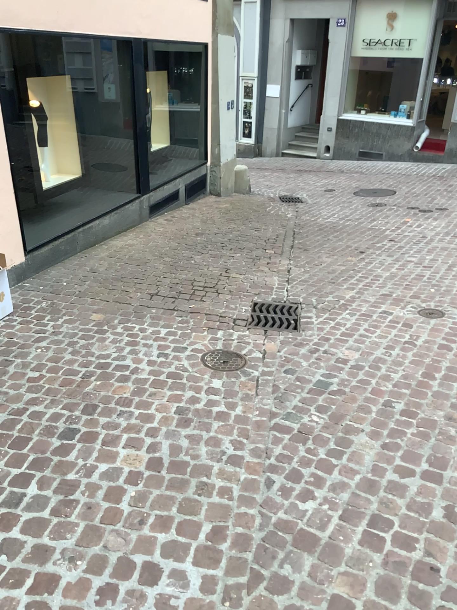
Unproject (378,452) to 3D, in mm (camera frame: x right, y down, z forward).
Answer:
(692, 707, 2312)

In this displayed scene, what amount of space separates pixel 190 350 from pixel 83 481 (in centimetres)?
125

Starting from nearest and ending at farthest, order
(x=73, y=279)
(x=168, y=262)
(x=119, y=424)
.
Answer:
(x=119, y=424) → (x=73, y=279) → (x=168, y=262)

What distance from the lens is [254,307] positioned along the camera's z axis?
3887 millimetres

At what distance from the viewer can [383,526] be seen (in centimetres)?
192

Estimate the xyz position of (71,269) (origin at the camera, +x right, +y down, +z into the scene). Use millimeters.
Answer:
(-1365, -254, 4410)

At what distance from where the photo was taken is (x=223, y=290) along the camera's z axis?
4.16 metres

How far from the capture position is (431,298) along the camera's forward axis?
4.01 metres

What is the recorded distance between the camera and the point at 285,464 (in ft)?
7.40

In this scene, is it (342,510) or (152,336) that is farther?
(152,336)

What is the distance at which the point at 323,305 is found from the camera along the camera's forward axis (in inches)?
155

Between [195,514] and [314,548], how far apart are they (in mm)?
470

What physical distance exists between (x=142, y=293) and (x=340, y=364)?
1723 millimetres

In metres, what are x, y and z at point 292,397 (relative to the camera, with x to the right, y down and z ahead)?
(0.36, 0.54, 2.75)

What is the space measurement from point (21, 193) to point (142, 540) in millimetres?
3153

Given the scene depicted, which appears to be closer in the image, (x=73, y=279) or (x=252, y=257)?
(x=73, y=279)

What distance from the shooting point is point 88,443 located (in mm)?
2350

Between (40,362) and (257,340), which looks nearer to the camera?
(40,362)

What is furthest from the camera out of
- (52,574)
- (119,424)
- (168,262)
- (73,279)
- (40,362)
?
(168,262)

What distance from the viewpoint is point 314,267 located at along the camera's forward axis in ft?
15.6

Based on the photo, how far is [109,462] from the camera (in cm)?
224

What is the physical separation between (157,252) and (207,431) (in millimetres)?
2685

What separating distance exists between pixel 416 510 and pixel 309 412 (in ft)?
2.45
